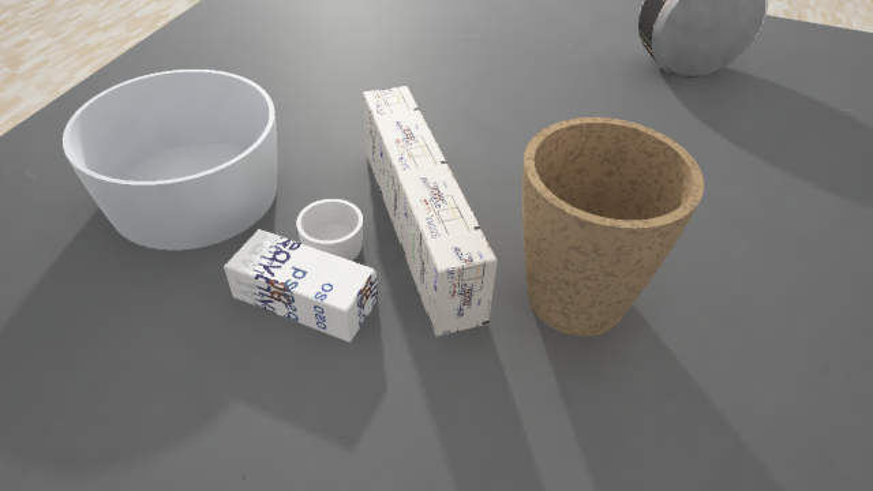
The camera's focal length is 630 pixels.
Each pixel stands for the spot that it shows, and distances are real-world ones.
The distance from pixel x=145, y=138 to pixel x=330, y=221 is 13 cm.
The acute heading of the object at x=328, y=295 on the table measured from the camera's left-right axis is 24°.
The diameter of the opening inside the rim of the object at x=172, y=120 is 10 cm.
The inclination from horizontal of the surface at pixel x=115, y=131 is 83°.
